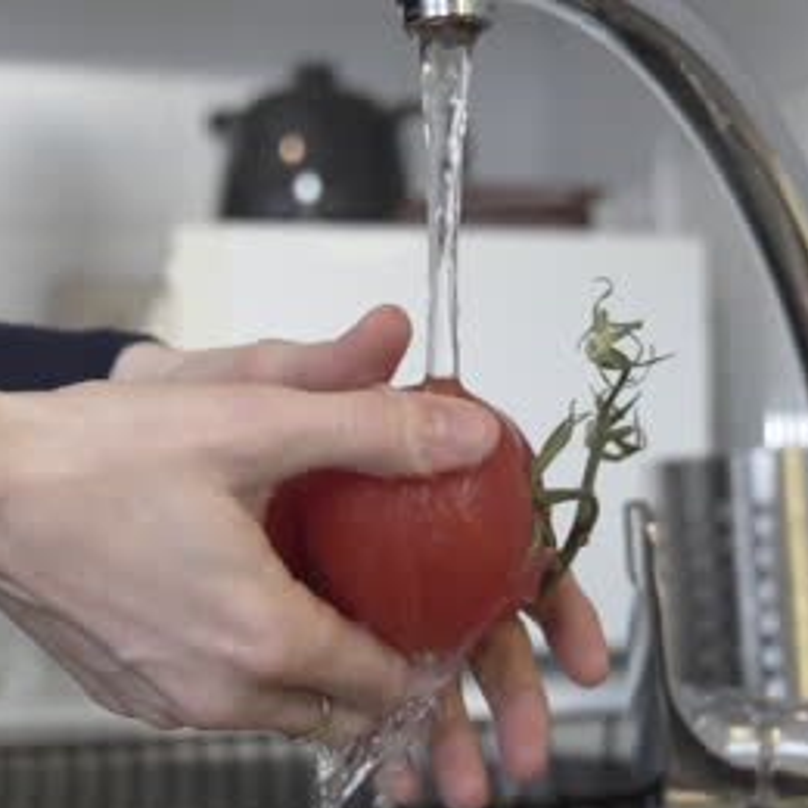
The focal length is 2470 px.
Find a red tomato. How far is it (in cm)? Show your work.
Position in the image: (417, 545)
Edges: (278, 548), (532, 539)
Span in the image = sqrt((532 - 278)**2 + (548 - 539)**2) = 254 px
Physical span ~ 8.4 cm
Depth = focal length * physical span / span in the image = 2470 * 8.4 / 254 = 81.7 cm
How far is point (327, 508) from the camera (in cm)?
82.5
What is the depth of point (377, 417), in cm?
80.7
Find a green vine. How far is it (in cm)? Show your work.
Position in the image: (601, 433)
Edges: (545, 588), (613, 287)
Span in the image = sqrt((613 - 545)**2 + (588 - 287)**2) = 309 px
Physical span ~ 10.7 cm
Depth = focal length * physical span / span in the image = 2470 * 10.7 / 309 = 85.5 cm
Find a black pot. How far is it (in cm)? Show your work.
Position in the image: (312, 153)
Edges: (228, 163), (399, 150)
Span in the image = sqrt((399 - 228)**2 + (163 - 150)**2) = 171 px
Physical span ~ 12.6 cm
Depth = focal length * physical span / span in the image = 2470 * 12.6 / 171 = 182.0 cm
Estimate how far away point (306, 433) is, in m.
0.813
